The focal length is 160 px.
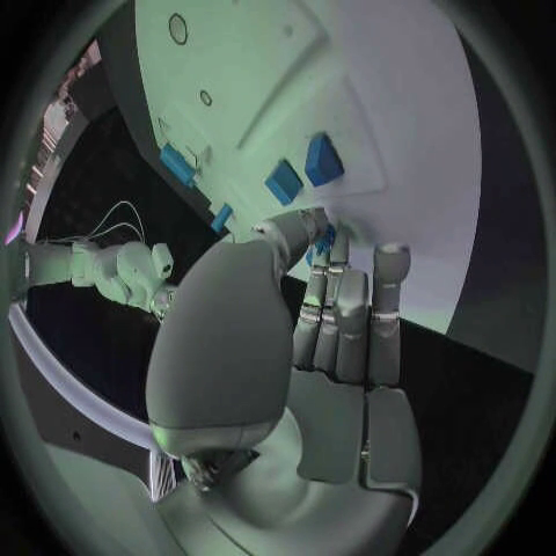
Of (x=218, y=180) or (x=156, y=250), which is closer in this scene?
(x=218, y=180)

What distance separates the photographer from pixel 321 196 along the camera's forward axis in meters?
0.11

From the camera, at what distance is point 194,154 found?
140 mm

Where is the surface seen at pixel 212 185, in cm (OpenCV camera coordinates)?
(-11.0, -12.2, 22.9)

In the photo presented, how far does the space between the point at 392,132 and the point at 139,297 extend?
1.337 ft

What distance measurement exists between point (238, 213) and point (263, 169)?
13.5cm

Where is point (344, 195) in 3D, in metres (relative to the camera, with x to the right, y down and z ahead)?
(0.045, -0.045, 0.095)

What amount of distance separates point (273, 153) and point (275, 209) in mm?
67

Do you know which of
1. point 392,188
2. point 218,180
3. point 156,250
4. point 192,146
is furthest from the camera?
point 156,250

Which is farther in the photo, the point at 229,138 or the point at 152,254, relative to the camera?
the point at 152,254

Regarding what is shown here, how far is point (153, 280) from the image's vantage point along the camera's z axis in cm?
25.9

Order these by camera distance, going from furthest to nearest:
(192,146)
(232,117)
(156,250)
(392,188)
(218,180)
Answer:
(156,250) → (218,180) → (192,146) → (232,117) → (392,188)

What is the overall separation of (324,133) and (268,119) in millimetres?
40

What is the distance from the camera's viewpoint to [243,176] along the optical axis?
0.15 m

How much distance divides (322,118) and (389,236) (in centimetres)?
7.9

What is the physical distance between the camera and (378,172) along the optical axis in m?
0.07

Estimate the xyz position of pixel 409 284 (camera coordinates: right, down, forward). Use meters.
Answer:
(0.124, 0.005, 0.116)

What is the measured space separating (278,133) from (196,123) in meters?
0.11

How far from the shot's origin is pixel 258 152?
111 millimetres

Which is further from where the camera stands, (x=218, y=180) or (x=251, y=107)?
(x=218, y=180)

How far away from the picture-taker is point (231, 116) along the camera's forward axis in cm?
9.0

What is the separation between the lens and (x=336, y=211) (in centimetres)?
11.3

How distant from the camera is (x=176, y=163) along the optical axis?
183mm
